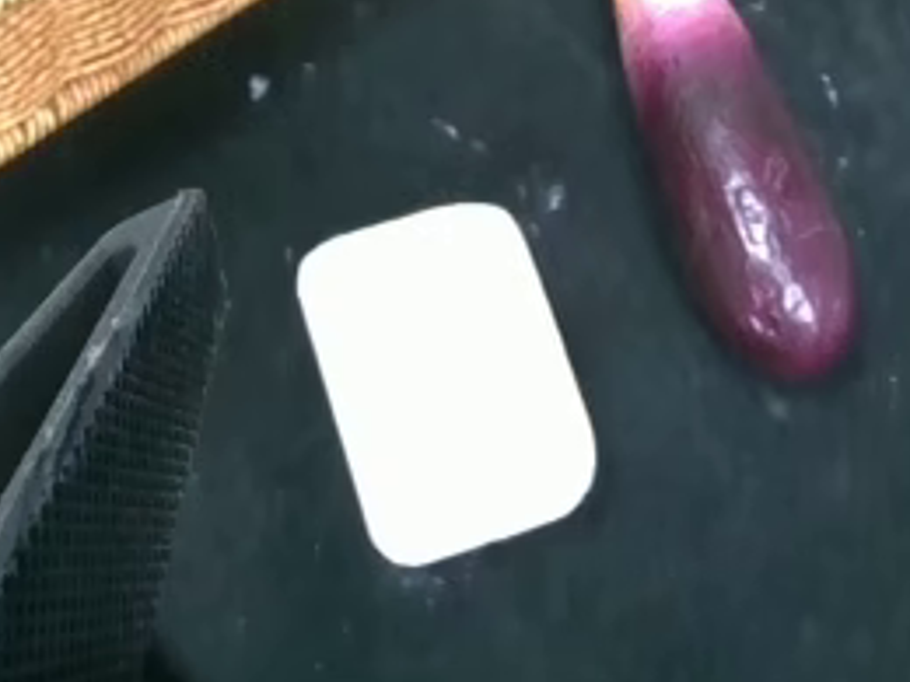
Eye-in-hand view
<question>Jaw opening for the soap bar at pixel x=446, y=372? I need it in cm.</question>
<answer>6.0 cm</answer>
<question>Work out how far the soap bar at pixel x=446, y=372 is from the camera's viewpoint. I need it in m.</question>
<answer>0.282 m</answer>
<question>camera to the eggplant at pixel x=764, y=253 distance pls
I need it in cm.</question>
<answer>29.9 cm</answer>
